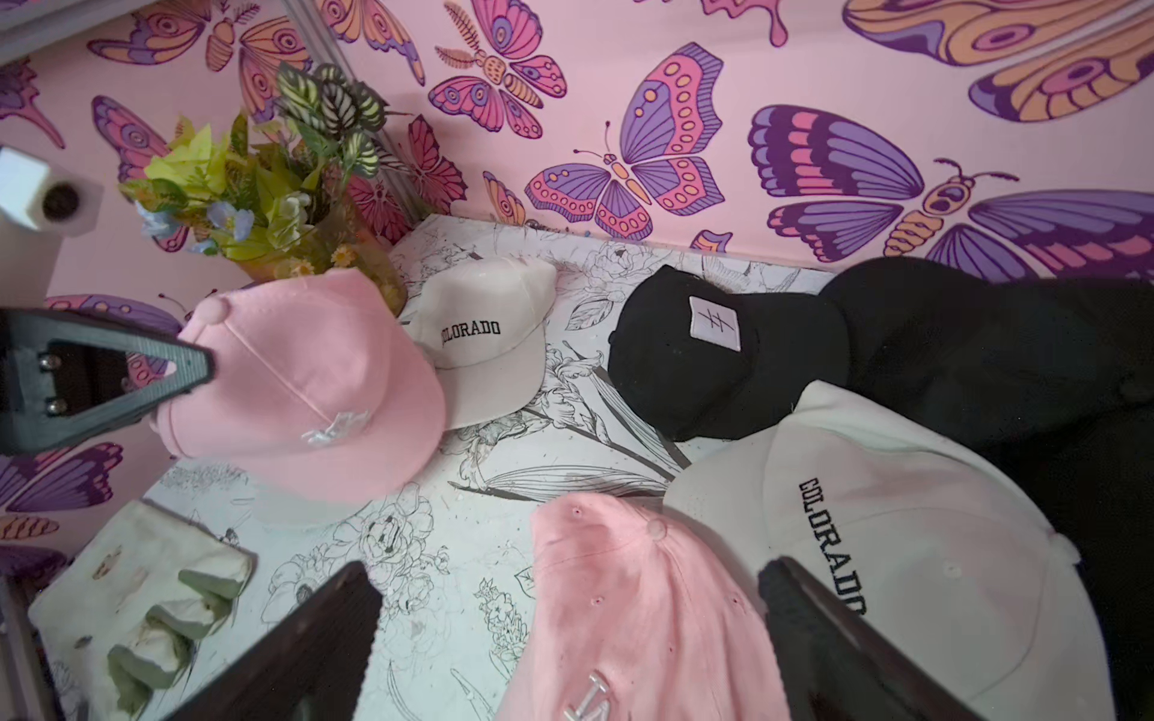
If the gripper traveled in a straight line from the camera to each object, which trip would be shorter, the pink cap located at (318, 409) or the cream baseball cap located at (487, 301)?
[A] the cream baseball cap
[B] the pink cap
B
Towing the cream baseball cap located at (487, 301) and the pink cap located at (318, 409) away from the lens together, is the cream baseball cap located at (487, 301) the trailing one?
[A] yes
[B] no
B
